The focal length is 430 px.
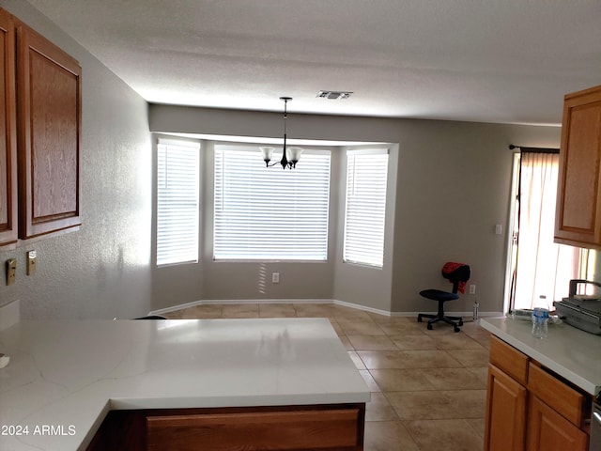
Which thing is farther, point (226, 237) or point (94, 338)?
point (226, 237)

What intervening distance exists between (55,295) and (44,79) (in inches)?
57.7

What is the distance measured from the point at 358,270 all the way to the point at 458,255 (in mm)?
1300

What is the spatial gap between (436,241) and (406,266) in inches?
19.5

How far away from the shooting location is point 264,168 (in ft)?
19.2

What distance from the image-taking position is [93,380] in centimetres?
154

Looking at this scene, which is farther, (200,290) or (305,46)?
(200,290)

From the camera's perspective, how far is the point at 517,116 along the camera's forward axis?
4.86 m

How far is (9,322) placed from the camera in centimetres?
204

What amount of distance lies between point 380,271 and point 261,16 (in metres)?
3.96

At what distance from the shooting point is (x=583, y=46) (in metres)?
2.53

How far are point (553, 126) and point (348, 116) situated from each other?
2.60m

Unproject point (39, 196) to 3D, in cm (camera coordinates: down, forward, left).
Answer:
(-10, 154, 92)

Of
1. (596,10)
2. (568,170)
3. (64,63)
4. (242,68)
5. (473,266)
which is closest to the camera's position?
(64,63)

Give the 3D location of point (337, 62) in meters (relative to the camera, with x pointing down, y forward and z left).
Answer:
(-1.13, 3.00, -0.26)

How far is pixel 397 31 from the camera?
7.80 ft

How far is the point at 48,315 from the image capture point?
245cm

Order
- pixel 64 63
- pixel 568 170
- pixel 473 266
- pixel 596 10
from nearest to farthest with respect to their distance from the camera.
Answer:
pixel 64 63 → pixel 596 10 → pixel 568 170 → pixel 473 266

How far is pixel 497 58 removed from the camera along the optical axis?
9.24 feet

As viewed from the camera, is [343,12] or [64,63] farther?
[343,12]

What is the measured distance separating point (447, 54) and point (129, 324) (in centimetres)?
246

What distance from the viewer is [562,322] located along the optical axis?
245 centimetres

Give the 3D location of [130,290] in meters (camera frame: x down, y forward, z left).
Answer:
(0.63, 4.21, 1.66)
